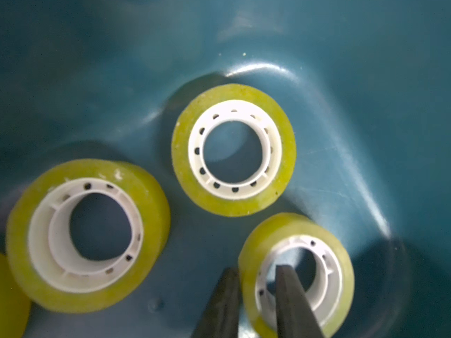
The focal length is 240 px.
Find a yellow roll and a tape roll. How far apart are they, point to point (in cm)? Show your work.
Yellow roll: at (233, 101), depth ≈ 9.2 cm
Tape roll: at (72, 283), depth ≈ 7.9 cm
Offset across the image ≈ 8.0 cm
Depth offset = 9.2 - 7.9 = 1.3 cm
Distance = √(offset across the image² + depth offset²) = √(8.0² + 1.3²) = 8.1 cm
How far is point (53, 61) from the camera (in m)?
0.068
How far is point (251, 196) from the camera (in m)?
0.093
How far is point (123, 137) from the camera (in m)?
0.099
